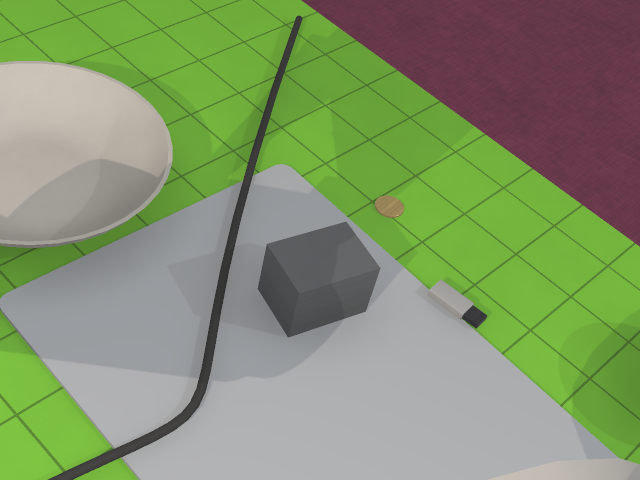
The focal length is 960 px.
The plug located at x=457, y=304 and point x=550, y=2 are 175.1cm apart.
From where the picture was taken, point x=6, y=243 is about 57.8cm away.
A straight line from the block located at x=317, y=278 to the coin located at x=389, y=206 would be 14.1cm long.
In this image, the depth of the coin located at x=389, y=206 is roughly 71.2cm.
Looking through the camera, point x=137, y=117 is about 69.2cm away.
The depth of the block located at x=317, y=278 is 59.0cm.
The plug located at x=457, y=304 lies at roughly 64.6cm from the camera.
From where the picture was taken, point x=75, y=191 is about 66.3cm away.
